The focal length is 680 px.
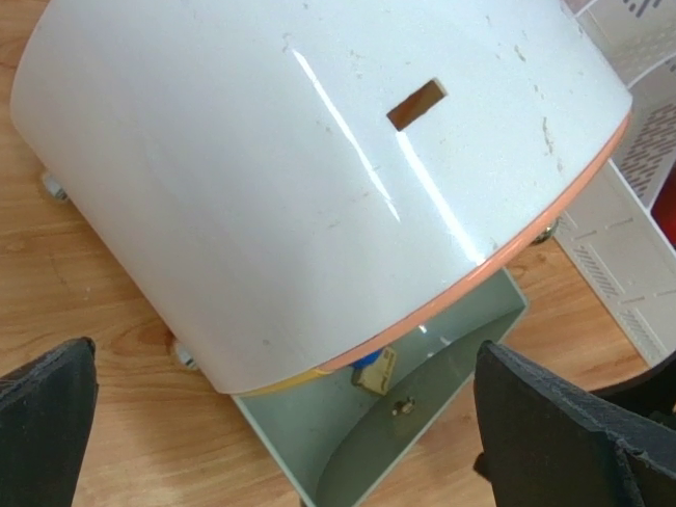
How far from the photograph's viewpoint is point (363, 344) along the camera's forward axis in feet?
0.794

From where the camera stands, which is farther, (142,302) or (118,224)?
(142,302)

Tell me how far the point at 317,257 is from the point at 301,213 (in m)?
0.016

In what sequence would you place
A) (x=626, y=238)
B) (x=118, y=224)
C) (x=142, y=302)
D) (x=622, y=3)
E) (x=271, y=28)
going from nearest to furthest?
(x=271, y=28) < (x=118, y=224) < (x=142, y=302) < (x=626, y=238) < (x=622, y=3)

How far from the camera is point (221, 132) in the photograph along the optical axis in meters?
0.234

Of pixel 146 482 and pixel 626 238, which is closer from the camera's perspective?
pixel 146 482

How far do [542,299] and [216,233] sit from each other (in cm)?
43.9

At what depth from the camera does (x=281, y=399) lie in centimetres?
41.8

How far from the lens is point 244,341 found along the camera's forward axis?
26.6 centimetres

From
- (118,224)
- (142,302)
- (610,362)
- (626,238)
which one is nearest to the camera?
(118,224)

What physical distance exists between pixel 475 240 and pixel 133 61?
13.5 cm

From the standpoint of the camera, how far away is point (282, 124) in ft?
0.746

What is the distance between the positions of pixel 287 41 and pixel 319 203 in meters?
0.054

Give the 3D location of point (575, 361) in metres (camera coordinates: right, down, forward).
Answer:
(0.214, 0.098, 0.624)

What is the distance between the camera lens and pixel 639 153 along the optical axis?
2.299 ft

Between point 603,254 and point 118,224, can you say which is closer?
point 118,224

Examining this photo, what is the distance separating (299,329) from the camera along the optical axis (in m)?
0.248

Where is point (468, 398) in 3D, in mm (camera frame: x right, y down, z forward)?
(102, 114, 537)

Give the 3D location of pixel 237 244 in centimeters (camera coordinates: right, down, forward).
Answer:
(-3.7, -0.3, 24.6)

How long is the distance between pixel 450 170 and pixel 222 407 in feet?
0.815

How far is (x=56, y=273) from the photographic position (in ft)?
1.244

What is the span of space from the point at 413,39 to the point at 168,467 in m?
0.280

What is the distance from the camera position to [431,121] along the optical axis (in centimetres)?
23.1
